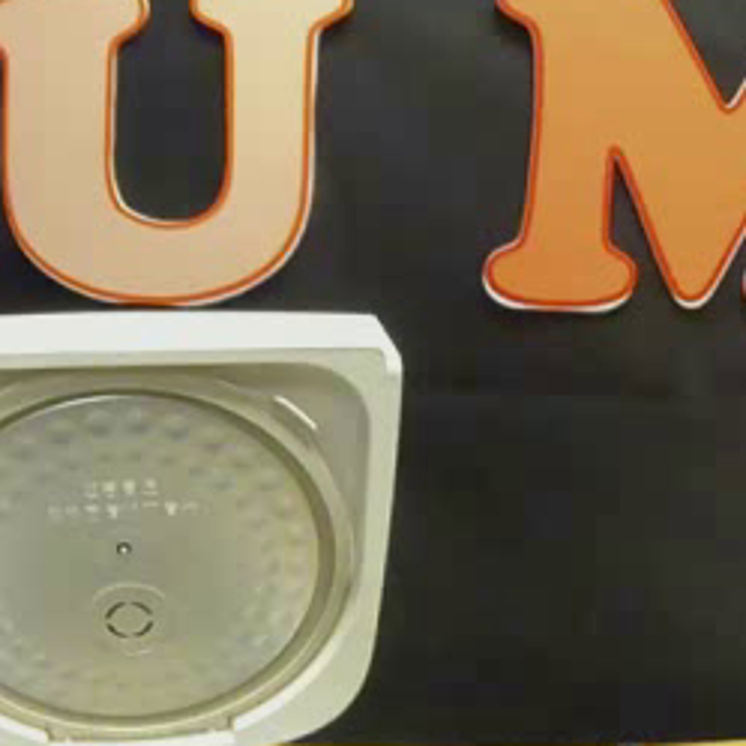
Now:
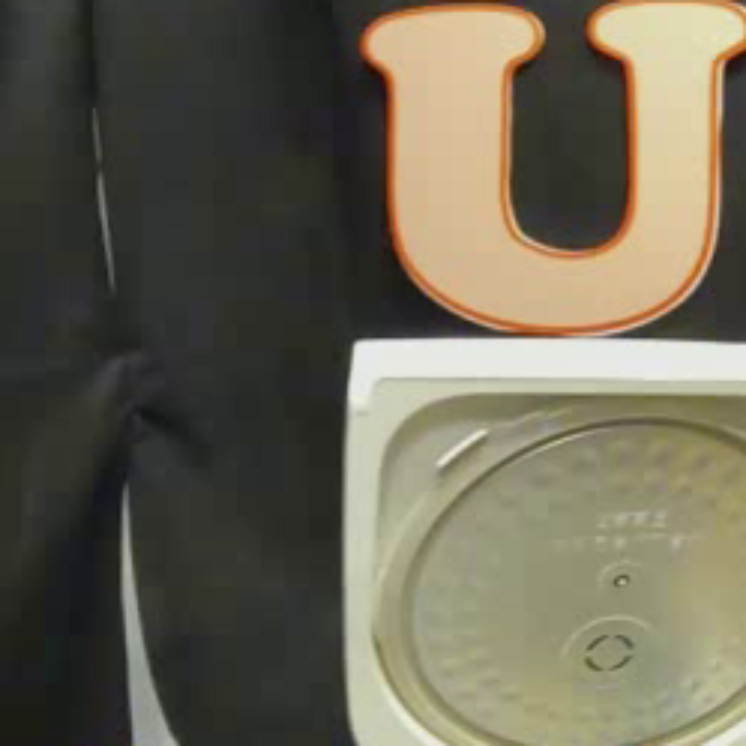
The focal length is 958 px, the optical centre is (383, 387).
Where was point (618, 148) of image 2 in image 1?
[216, 118]
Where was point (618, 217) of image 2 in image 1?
[216, 186]
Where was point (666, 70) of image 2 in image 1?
[263, 40]
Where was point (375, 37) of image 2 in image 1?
out of view
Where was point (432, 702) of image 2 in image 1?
out of view
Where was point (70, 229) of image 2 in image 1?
out of view
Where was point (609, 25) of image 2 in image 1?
out of view
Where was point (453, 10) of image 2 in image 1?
out of view
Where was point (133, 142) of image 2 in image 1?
out of view
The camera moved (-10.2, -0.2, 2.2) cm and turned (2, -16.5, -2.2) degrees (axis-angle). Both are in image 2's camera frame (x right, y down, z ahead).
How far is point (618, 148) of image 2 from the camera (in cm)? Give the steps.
Same point in image 1: (216, 118)
Lens distortion: too large to triangulate
Depth ≈ 74.8 cm
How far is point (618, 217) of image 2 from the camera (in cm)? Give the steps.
Same point in image 1: (216, 186)
Lens distortion: too large to triangulate
Depth ≈ 76.0 cm
